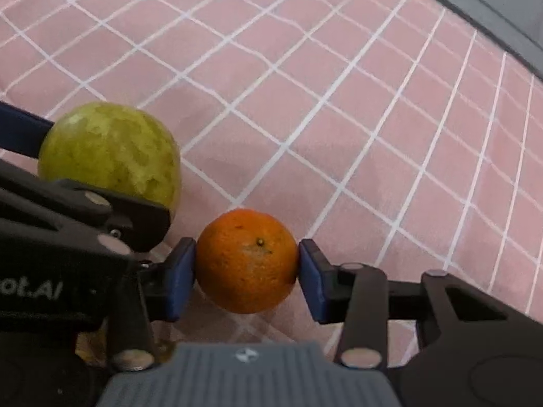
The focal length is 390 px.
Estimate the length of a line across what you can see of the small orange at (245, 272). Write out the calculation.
Physical size ≈ 3.7 cm
Opposite edges: (242, 313), (251, 210)
Size in the image = √((251 - 242)² + (313 - 210)²) = 103 px
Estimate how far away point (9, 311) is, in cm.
6.1
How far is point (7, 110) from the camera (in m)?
0.133
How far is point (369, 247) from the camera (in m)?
0.194
